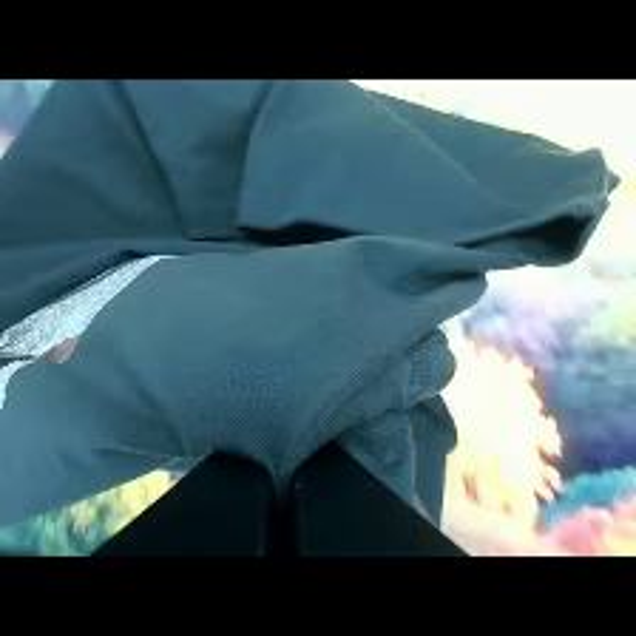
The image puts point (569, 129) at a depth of 340 mm.
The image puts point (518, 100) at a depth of 345 mm.
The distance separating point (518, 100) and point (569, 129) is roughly 30 mm.
